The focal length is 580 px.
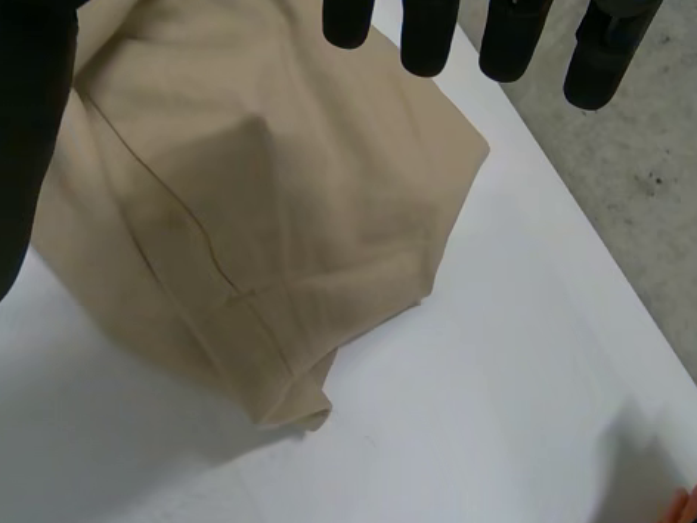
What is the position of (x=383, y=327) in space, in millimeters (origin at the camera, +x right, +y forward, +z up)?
(18, 308, -35)

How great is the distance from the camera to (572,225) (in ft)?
1.961

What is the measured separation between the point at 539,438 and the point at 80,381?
27.0 cm

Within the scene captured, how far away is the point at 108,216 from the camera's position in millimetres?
218

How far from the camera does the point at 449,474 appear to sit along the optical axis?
0.282m

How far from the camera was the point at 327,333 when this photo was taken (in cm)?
26.2

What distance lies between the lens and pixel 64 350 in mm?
190

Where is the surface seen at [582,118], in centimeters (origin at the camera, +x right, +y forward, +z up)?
(25.3, 64.5, 15.4)

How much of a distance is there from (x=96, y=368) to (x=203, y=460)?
0.161ft

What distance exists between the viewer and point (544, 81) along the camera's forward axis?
662 millimetres

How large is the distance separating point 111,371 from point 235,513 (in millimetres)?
66

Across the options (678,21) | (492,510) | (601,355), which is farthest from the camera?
(678,21)

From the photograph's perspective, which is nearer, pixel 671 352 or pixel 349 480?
pixel 349 480

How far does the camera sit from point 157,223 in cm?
22.9

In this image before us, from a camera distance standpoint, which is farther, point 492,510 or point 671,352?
point 671,352

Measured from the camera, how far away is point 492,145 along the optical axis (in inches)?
22.03

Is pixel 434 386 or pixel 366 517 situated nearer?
pixel 366 517

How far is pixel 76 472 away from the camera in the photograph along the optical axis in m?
0.172

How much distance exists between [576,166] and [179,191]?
532 mm

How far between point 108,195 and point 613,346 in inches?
17.13

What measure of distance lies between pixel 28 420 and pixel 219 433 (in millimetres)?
66

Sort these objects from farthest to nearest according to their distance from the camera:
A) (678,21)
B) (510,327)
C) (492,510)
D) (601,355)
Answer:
(678,21) → (601,355) → (510,327) → (492,510)

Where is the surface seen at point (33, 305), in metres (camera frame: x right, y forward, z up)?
(-0.106, 0.190, -0.015)
